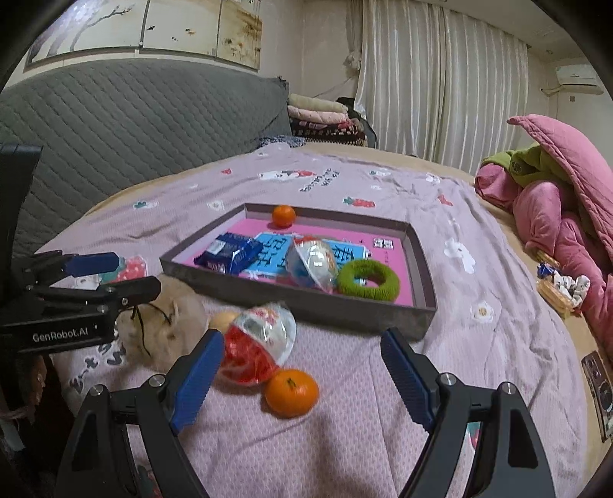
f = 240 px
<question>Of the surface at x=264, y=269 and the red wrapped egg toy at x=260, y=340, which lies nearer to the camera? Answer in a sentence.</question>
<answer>Pretty sure it's the red wrapped egg toy at x=260, y=340.</answer>
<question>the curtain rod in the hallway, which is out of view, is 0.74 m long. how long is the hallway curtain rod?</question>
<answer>the hallway curtain rod is 0.74 m long.</answer>
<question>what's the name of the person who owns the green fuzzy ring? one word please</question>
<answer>unknown</answer>
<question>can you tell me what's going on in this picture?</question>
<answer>a black robot gripper is over a bed in a bedroom, with a tray of small items and a few more things lying in front of it.</answer>
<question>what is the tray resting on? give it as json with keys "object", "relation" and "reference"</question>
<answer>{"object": "tray", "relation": "on", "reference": "bed"}</answer>
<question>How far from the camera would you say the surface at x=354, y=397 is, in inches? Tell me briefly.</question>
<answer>Looks like 6.1 in.</answer>
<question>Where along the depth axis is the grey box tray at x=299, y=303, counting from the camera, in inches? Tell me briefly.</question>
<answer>Maybe 8.3 in.</answer>
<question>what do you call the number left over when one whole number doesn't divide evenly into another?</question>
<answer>the remainder</answer>
